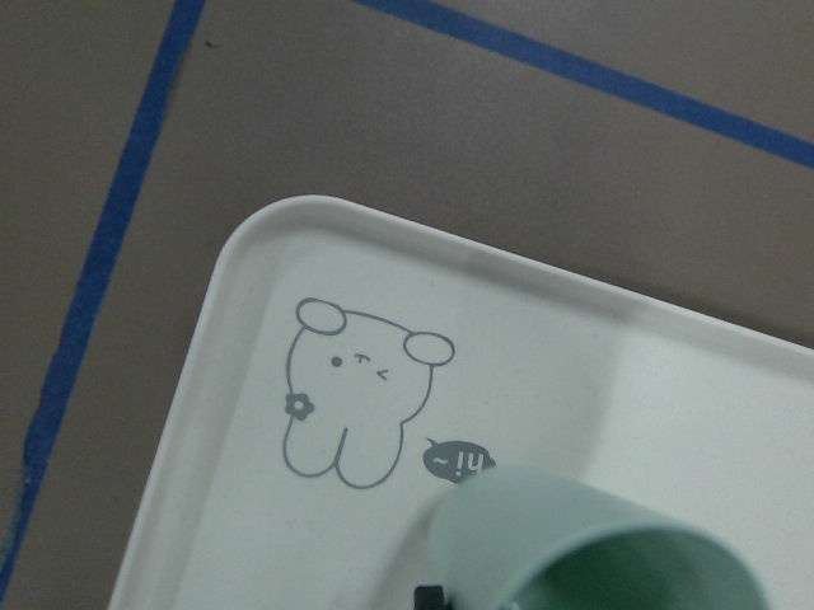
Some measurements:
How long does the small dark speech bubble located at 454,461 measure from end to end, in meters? 0.026 m
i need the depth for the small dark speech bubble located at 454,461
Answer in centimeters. 21.2 cm
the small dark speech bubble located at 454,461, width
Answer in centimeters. 1.5 cm
